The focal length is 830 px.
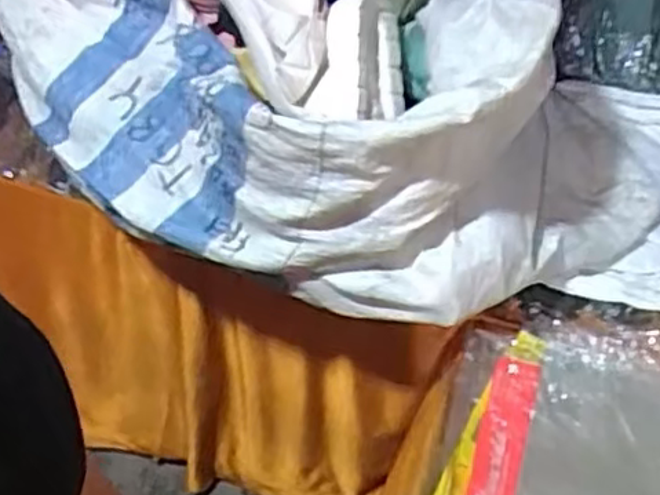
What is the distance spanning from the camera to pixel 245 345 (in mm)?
1243

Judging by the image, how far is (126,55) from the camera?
962 mm

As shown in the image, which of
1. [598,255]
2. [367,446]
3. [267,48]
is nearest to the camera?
[267,48]

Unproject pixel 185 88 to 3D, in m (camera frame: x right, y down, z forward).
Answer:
(-0.164, -0.179, 0.935)

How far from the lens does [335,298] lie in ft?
3.073

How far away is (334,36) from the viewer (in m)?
0.944

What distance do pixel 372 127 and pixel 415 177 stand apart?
0.081 metres

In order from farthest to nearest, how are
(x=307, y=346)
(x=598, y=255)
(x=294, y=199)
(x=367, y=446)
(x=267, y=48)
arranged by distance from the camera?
(x=367, y=446) > (x=307, y=346) > (x=598, y=255) > (x=267, y=48) > (x=294, y=199)

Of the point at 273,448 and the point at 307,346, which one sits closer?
the point at 307,346

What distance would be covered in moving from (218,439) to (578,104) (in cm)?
82.3

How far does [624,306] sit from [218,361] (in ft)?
2.002

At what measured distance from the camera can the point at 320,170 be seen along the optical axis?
2.674 ft

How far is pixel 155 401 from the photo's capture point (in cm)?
144.6

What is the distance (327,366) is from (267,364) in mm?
103

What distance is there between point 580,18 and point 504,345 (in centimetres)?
58.4

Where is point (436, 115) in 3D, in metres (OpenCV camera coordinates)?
(0.098, -0.123, 0.775)

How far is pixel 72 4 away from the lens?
974 mm

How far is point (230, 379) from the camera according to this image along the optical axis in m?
1.327

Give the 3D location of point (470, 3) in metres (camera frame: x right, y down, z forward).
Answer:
(0.161, -0.280, 0.962)

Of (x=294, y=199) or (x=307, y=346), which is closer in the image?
(x=294, y=199)

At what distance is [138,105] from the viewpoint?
0.959 meters

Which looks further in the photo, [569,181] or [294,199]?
[569,181]

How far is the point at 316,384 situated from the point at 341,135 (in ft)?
1.851
